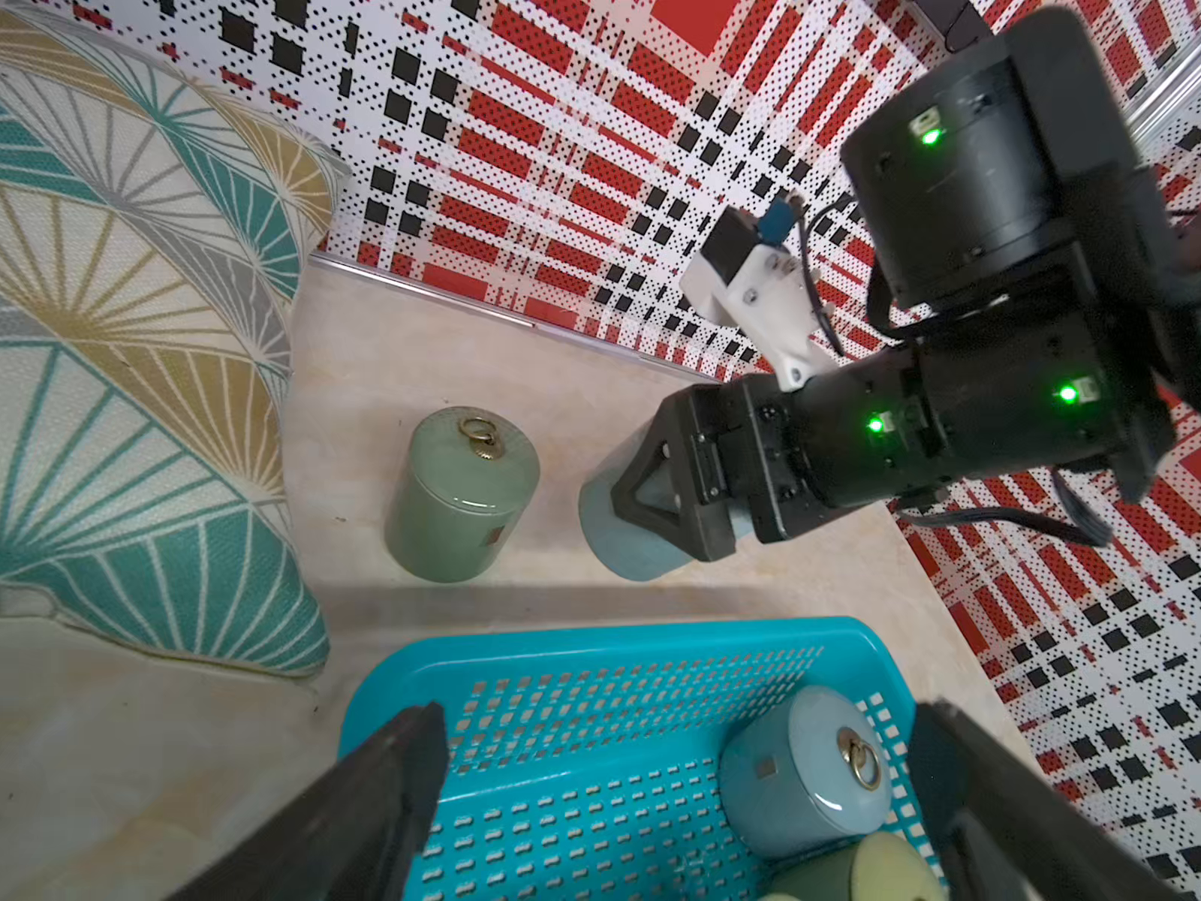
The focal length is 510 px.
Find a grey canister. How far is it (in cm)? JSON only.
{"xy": [805, 783], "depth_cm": 29.7}
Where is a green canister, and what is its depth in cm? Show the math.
Pixel: (469, 471)
Opposite edges: (434, 581), (490, 412)
Apparent span = sqrt((490 - 434)**2 + (581 - 412)**2) = 178 px
Real span ~ 11.3 cm
Depth = focal length * real span / apparent span = 510 * 11.3 / 178 = 32.4 cm
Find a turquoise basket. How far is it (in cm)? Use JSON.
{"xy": [589, 718], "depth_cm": 29.3}
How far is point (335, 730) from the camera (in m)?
0.268
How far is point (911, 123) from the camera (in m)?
0.150
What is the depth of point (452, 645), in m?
0.221
